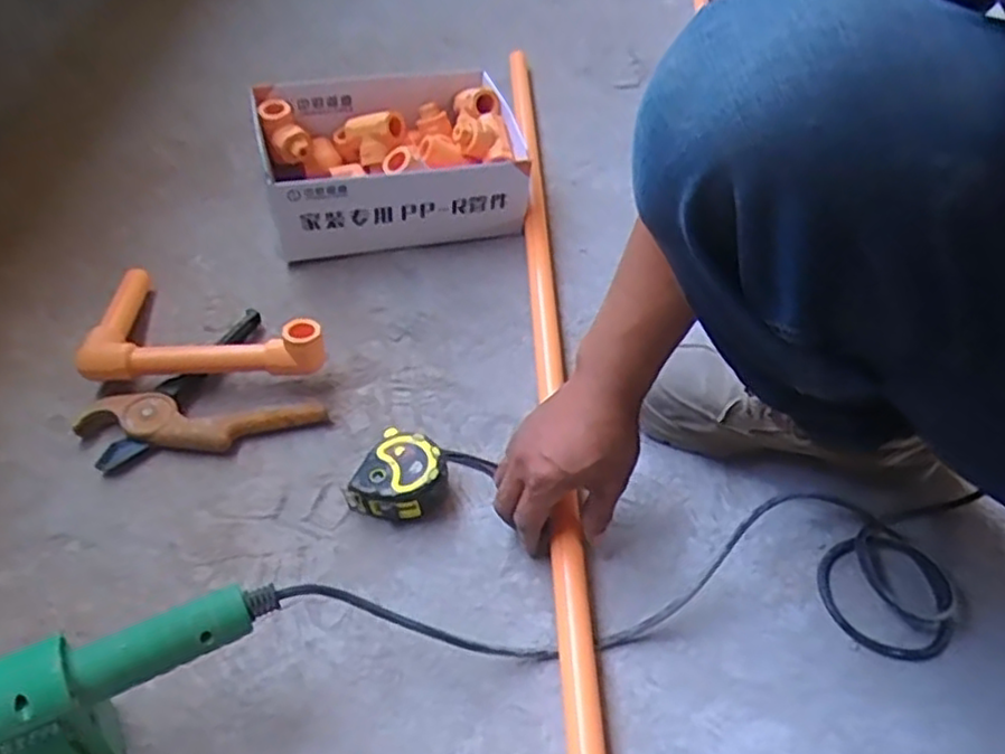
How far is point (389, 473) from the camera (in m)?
0.633
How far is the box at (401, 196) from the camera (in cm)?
89.7
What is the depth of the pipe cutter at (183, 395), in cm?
69.3
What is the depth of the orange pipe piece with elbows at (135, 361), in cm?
74.9
